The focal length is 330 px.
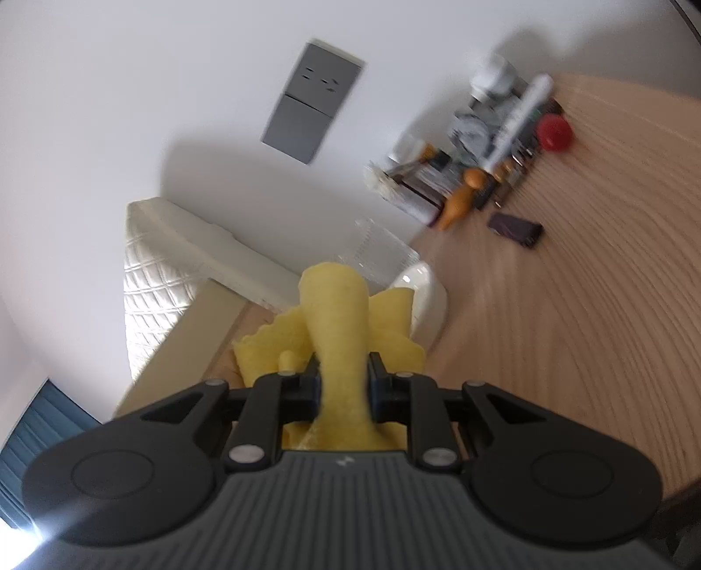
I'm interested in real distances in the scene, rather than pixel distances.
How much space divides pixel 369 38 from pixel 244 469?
48.4cm

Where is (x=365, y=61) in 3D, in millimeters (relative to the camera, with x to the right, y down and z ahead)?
(20, -321, 374)

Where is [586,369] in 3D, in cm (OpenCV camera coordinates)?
(10.9, 3.6, 12.0)

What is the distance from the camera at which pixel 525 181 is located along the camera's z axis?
26.2 cm

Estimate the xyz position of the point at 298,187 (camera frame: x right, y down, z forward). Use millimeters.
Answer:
(-88, -175, 524)

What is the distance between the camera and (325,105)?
0.429 meters

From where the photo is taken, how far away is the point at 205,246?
0.558 meters

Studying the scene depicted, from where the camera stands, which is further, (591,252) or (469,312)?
(469,312)

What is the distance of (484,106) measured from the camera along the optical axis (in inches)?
13.20

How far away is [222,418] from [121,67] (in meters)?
0.710

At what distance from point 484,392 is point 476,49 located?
17.66 inches

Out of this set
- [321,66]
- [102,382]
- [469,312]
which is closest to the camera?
[469,312]

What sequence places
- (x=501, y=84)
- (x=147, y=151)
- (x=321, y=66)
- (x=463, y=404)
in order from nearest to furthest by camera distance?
(x=463, y=404), (x=501, y=84), (x=321, y=66), (x=147, y=151)

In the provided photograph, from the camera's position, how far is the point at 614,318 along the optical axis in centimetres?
11.6

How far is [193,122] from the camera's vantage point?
1.560ft

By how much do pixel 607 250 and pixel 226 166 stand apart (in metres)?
0.564

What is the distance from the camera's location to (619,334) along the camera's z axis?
10.9cm

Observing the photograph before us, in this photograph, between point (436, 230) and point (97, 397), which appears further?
point (97, 397)

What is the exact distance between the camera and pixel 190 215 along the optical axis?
589 mm

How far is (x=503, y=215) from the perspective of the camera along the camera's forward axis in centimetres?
25.4

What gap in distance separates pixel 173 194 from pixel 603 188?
0.683 m

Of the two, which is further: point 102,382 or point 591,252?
point 102,382

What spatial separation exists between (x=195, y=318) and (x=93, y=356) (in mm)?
1499
